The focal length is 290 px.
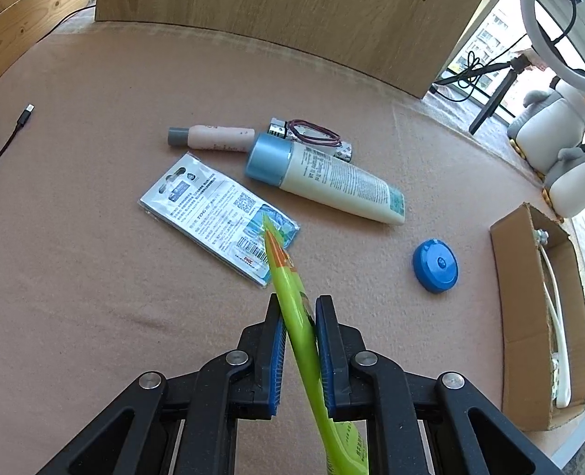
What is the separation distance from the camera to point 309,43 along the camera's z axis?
0.335 m

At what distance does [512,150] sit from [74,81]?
767 millimetres

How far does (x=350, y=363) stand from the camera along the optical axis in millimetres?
77

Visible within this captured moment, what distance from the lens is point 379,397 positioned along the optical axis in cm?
6.2

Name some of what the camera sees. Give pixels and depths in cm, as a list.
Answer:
- round blue lid (435,266): 23.0 cm
- pink table cover (67,259): 15.4 cm
- cardboard box (527,328): 20.5 cm
- small pink tube (212,136): 21.4 cm
- green tube (299,319): 10.2 cm
- printed packet (215,212): 19.8 cm

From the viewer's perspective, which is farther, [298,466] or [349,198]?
[349,198]

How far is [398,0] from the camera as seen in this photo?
0.876 feet

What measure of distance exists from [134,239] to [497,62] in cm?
60.3

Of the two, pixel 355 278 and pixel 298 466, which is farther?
pixel 355 278

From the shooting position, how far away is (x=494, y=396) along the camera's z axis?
0.205 m

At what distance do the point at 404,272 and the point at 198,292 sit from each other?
0.553 ft

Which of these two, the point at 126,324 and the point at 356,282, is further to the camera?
the point at 356,282

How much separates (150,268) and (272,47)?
1.075 feet

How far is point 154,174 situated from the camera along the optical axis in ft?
0.662

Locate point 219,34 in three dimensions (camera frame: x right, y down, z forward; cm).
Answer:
(-10.4, -27.9, 31.3)

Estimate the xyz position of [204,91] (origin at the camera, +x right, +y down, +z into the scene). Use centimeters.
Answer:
(-9.2, -14.9, 25.6)

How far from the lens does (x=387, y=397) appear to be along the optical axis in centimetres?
6.2

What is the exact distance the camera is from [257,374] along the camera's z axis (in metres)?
0.075
